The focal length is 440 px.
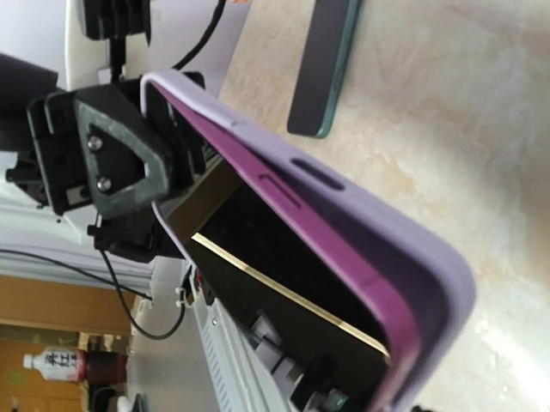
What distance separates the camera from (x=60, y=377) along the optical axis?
2.851 feet

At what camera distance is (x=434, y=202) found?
0.245 meters

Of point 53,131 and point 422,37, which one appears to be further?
point 422,37

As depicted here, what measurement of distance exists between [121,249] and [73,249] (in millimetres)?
344

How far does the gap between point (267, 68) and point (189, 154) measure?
372mm

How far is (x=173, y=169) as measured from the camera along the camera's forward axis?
0.534 ft

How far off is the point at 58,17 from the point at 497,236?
624 millimetres

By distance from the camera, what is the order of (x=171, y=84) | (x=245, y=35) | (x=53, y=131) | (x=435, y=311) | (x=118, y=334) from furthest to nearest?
(x=118, y=334) → (x=245, y=35) → (x=53, y=131) → (x=171, y=84) → (x=435, y=311)

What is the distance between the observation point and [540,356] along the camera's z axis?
0.169 meters

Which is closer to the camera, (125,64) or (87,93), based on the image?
(87,93)

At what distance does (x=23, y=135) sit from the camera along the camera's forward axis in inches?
10.51

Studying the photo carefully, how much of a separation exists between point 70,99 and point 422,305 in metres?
0.186

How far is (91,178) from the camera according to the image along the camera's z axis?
210mm

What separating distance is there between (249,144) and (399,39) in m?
0.217

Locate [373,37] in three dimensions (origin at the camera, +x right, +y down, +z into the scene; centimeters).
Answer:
(8.0, -13.2, 32.4)

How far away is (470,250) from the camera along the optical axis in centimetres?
21.6

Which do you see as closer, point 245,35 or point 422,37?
point 422,37

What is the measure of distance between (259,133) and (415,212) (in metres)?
0.157

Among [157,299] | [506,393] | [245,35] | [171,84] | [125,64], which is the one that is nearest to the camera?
[171,84]

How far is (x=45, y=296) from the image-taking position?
1505 millimetres

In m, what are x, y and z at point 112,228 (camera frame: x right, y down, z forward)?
(-0.182, 0.026, 0.485)

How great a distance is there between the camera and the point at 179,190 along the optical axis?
17.0 centimetres

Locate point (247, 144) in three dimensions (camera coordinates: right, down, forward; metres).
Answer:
(-0.007, -0.018, 0.130)
